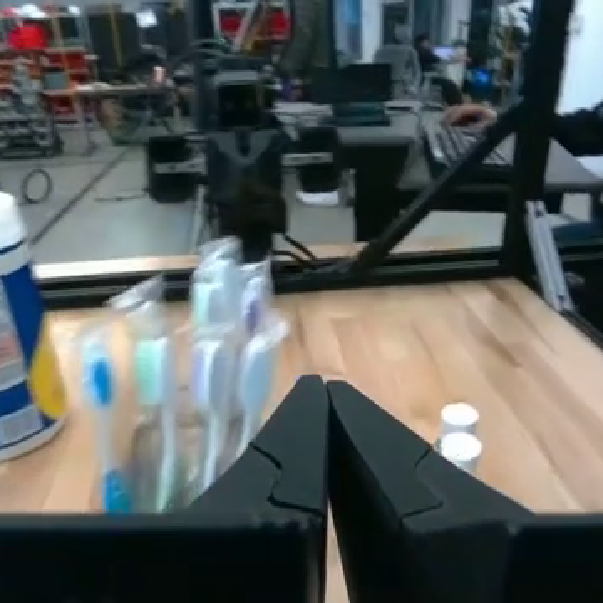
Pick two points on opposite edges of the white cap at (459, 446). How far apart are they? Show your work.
Physical size ~ 2.3 cm
Opposite edges: (444, 436), (478, 460)
Size in pixels = sqrt((478 - 444)**2 + (460 - 436)**2) = 42 px
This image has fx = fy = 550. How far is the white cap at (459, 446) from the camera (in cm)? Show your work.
Distance = focal length * physical size / size in pixels = 550 * 2.3 / 42 = 30.1 cm
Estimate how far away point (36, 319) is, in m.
0.448
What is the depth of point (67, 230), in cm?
305.9
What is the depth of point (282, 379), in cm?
55.2
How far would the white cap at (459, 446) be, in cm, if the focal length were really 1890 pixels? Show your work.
Distance = focal length * physical size / size in pixels = 1890 * 2.3 / 42 = 103.5 cm
